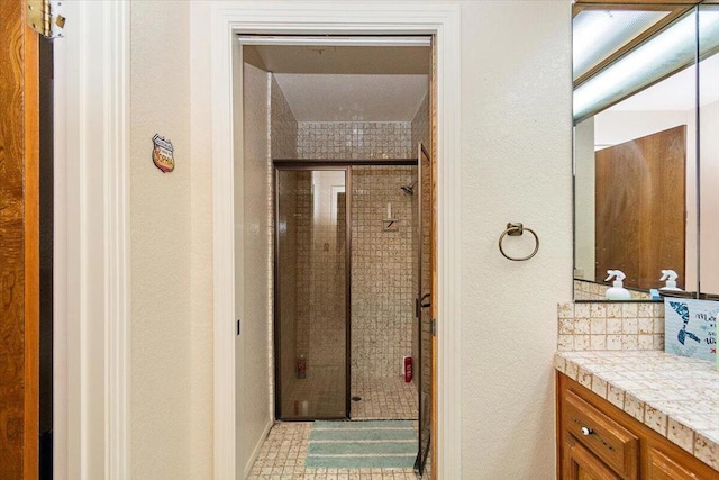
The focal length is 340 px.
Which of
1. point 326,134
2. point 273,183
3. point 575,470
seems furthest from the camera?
point 326,134

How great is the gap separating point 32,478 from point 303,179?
90.3 inches

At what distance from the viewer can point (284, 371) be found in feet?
8.61

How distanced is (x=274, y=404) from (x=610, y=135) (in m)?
2.61

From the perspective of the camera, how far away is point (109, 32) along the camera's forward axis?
0.95 meters

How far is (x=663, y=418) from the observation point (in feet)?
2.83

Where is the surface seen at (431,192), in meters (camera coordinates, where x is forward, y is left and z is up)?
(1.46, -0.31, 0.20)

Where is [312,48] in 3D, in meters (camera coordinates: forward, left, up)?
(2.07, 0.29, 1.17)

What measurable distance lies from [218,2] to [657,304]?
214 cm

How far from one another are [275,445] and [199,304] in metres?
1.37

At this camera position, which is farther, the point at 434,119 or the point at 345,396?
the point at 345,396

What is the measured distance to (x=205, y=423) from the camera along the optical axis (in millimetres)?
1375

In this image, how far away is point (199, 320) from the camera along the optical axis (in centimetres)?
137

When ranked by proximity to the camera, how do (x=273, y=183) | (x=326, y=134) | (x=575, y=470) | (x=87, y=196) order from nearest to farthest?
(x=87, y=196) < (x=575, y=470) < (x=273, y=183) < (x=326, y=134)

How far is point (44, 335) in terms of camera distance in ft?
2.70

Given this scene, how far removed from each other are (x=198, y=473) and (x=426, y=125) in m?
2.62

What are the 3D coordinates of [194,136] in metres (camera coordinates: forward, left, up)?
(1.37, 0.67, 0.42)

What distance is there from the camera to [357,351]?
3.51 metres

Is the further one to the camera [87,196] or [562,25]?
[562,25]

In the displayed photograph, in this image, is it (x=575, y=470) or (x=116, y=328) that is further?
(x=575, y=470)

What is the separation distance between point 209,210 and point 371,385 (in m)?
2.55

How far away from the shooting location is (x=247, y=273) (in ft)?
6.38

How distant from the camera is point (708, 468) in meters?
0.76
